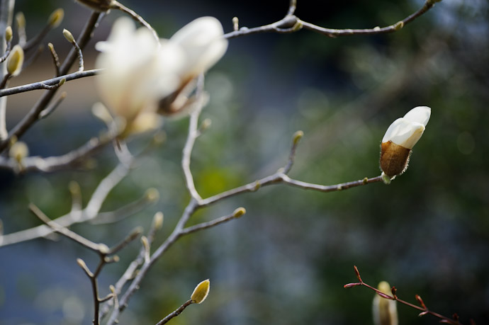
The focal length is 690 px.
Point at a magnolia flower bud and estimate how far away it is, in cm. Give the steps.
Pixel: (402, 140)
Edges: (384, 173), (422, 106)
Apparent span = √((422 - 384)² + (173 - 106)²) = 77 px
Actual span ≈ 4.9 cm
Distance from the camera = focal length · actual span / apparent span = 690 · 4.9 / 77 = 43.9 cm
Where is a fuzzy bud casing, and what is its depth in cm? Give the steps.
Pixel: (15, 60)
Edges: (12, 75), (18, 44)
Apparent span = √((18 - 12)² + (75 - 44)²) = 32 px
Actual span ≈ 1.9 cm
Distance from the camera = focal length · actual span / apparent span = 690 · 1.9 / 32 = 41.0 cm
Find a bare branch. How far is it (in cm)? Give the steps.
Pixel: (64, 230)
Edges: (29, 208), (100, 252)
Apparent span = √((100 - 29)² + (252 - 208)²) = 84 px
Actual span ≈ 6.1 cm
Distance from the camera = focal length · actual span / apparent span = 690 · 6.1 / 84 = 50.1 cm
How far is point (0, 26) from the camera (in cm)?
52.5
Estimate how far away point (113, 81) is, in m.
0.383
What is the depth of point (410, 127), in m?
0.428
